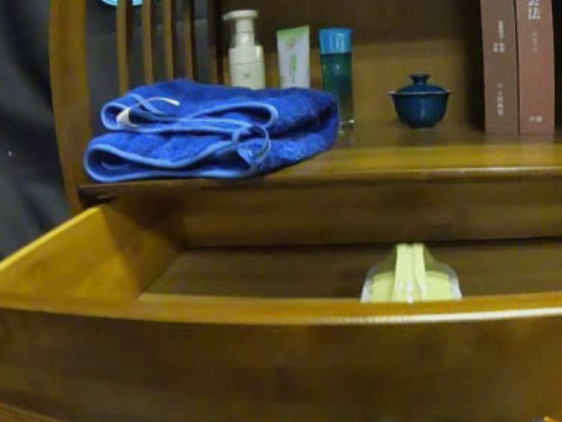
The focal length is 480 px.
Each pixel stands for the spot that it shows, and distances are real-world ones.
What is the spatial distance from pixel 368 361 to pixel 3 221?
1.308m

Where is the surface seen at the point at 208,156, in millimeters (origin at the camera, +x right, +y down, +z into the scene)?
(-54, -45, 345)

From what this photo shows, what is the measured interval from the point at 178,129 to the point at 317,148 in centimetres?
12.5

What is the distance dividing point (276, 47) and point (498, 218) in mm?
409

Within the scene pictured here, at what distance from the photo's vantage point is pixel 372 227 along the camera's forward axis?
460 millimetres

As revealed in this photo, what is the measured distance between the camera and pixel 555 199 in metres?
0.402

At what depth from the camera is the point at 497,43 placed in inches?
16.74

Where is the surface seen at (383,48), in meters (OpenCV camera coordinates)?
(0.126, -0.253, 0.605)

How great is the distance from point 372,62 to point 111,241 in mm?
431

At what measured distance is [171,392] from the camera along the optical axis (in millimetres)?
177

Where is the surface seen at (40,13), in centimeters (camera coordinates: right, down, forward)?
(-67.0, -57.4, 102.8)

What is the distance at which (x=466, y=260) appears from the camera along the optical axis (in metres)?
0.403

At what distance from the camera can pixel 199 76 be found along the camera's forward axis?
62.1 centimetres

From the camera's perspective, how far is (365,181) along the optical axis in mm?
323

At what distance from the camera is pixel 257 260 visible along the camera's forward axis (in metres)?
0.473

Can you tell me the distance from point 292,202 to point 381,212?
0.292 feet

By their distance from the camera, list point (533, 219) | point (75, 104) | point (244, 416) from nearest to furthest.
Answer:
point (244, 416)
point (75, 104)
point (533, 219)

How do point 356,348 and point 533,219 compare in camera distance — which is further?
point 533,219

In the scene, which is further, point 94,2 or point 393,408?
point 94,2

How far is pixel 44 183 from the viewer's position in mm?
1193

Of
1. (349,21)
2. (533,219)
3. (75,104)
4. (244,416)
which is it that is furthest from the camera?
(349,21)

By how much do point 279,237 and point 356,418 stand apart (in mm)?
338
